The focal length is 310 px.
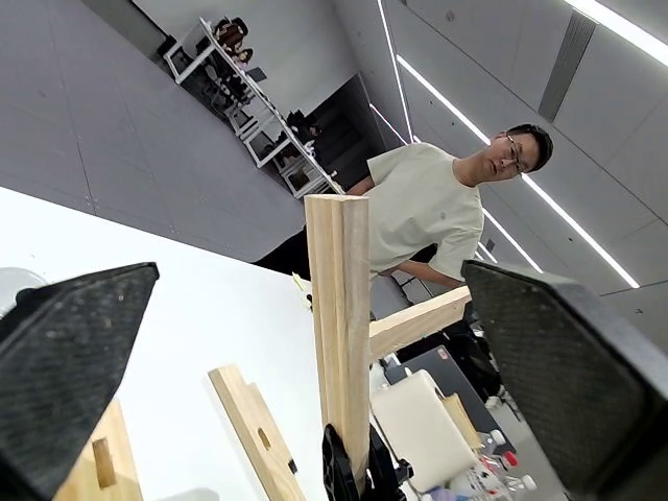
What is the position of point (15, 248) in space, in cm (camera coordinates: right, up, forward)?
(-29.9, 1.4, 29.5)

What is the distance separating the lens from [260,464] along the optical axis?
376 mm

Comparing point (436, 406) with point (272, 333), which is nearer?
point (272, 333)

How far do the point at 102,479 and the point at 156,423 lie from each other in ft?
0.26

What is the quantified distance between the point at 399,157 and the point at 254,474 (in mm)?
1103

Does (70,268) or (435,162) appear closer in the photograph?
(70,268)

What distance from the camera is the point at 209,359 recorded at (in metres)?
0.42

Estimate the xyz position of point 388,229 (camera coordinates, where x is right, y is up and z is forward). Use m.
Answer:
(0.209, 0.129, 1.149)

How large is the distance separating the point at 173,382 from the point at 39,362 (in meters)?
0.35

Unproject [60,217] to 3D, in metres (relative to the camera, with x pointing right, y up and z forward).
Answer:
(-0.309, 0.053, 0.360)

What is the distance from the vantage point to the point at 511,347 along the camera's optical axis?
0.233 feet

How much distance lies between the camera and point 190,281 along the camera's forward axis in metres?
0.49

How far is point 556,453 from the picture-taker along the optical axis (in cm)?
6.0

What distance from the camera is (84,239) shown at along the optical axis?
371mm

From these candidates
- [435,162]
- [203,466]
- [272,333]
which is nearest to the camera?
[203,466]

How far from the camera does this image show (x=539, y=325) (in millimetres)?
63

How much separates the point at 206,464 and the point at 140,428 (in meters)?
0.08

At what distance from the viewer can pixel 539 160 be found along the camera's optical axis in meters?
1.09

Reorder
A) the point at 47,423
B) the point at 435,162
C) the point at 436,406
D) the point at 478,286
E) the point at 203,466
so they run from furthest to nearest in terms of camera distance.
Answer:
the point at 435,162 > the point at 436,406 > the point at 203,466 > the point at 478,286 > the point at 47,423

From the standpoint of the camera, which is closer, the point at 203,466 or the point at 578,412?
the point at 578,412

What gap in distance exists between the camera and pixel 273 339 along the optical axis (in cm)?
59.0

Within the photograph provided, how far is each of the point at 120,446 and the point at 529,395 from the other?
1.004ft

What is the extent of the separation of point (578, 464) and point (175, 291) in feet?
1.54
